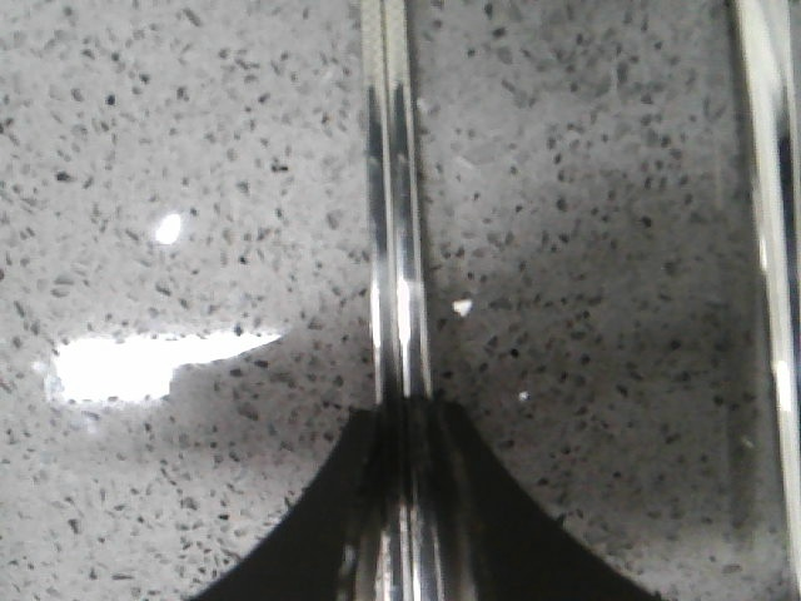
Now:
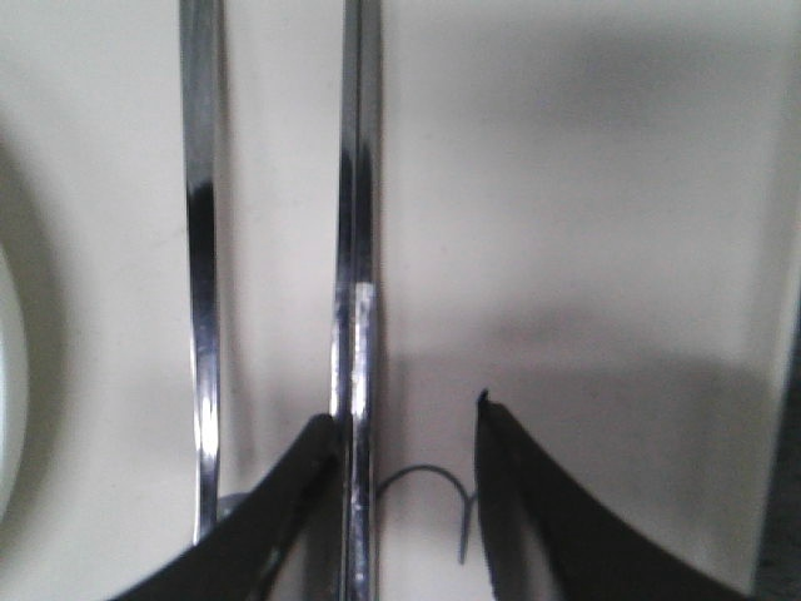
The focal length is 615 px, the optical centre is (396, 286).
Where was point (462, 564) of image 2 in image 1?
out of view
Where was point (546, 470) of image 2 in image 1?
on the gripper
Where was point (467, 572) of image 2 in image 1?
out of view
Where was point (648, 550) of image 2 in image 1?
on the gripper
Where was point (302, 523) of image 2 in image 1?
on the gripper
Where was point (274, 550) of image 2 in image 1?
on the gripper
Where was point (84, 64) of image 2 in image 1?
out of view
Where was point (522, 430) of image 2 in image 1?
on the gripper
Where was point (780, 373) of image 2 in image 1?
out of view
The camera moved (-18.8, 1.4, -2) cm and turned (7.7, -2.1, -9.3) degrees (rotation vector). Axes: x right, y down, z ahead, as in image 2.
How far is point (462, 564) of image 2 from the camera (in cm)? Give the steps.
Same point in image 1: out of view, so can't triangulate
Estimated depth: about 15.1 cm
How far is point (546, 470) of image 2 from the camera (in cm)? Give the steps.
Same point in image 1: it moves with the camera, so can't triangulate
Estimated depth: about 8.8 cm
